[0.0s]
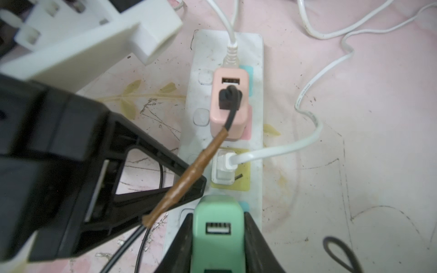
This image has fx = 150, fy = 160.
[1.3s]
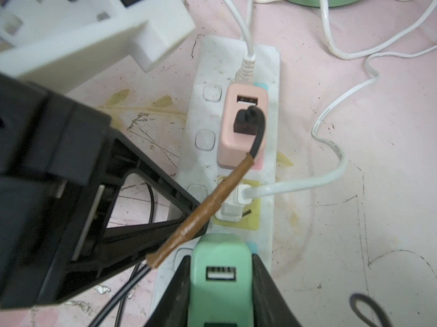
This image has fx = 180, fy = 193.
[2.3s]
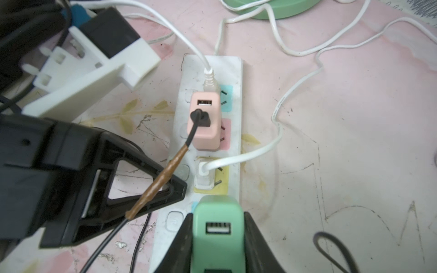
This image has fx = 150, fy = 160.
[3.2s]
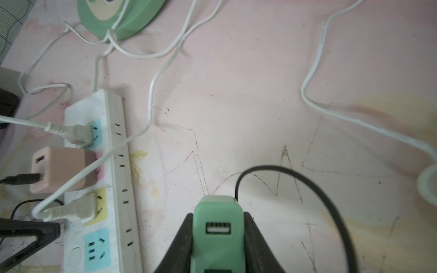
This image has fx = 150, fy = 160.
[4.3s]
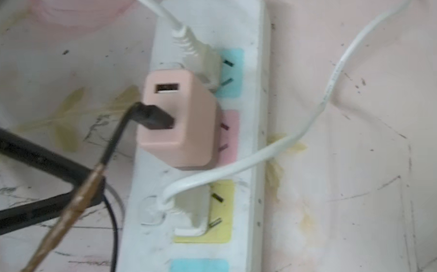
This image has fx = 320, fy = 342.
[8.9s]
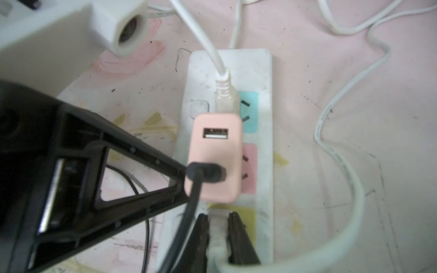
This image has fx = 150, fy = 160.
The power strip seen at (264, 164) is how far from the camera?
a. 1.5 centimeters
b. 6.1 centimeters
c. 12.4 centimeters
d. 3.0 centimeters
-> c
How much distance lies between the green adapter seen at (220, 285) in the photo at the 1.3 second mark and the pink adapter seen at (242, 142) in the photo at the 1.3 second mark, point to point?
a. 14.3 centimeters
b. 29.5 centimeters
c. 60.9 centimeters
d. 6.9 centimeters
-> d
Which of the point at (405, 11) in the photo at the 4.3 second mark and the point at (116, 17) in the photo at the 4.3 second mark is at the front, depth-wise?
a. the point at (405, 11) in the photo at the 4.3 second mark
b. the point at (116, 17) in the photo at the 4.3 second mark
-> a
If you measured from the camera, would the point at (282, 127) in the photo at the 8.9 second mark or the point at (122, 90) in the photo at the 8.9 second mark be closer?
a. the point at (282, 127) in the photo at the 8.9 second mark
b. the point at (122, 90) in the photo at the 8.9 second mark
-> a
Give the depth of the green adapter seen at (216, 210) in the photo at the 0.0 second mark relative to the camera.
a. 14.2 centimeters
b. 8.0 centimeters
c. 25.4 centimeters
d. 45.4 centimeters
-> b
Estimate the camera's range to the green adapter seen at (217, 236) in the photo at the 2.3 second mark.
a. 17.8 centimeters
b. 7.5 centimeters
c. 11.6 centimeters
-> b
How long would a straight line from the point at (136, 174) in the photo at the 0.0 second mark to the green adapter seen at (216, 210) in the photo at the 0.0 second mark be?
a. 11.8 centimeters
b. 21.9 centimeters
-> a
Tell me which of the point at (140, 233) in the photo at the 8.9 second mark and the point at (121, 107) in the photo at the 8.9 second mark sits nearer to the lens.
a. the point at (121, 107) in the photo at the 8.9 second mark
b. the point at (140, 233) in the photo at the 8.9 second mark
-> b
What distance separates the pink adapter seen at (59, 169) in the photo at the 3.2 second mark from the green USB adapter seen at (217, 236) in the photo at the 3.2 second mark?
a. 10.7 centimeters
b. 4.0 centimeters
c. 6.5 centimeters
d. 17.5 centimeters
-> d
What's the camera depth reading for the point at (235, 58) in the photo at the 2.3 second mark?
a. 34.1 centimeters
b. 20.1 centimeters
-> b
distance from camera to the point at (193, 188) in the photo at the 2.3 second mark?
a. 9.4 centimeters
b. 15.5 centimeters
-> b
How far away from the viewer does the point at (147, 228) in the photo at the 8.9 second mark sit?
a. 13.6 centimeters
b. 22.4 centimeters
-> a
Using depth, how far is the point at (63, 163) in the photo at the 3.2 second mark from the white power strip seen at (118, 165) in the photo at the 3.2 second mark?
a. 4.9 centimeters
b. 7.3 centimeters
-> a
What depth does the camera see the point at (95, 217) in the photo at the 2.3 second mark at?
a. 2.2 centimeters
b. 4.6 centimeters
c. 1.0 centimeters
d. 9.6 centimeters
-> d
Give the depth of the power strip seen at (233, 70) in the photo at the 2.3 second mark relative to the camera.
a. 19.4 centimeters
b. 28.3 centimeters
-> a
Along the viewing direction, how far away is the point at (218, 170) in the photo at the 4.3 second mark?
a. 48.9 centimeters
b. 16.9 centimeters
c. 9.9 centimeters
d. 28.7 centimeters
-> b
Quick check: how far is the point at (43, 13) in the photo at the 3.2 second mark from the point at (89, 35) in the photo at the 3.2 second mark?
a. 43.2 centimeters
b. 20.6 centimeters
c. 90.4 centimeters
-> b
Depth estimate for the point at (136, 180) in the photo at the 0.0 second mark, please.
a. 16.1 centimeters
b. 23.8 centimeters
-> a
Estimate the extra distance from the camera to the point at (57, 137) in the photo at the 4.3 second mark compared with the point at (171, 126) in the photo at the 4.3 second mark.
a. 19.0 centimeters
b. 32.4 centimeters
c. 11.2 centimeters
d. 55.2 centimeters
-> c
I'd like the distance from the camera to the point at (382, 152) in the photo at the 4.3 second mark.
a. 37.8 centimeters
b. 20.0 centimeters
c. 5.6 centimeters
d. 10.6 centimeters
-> b
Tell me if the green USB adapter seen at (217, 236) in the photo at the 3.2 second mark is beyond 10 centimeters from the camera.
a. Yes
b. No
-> b
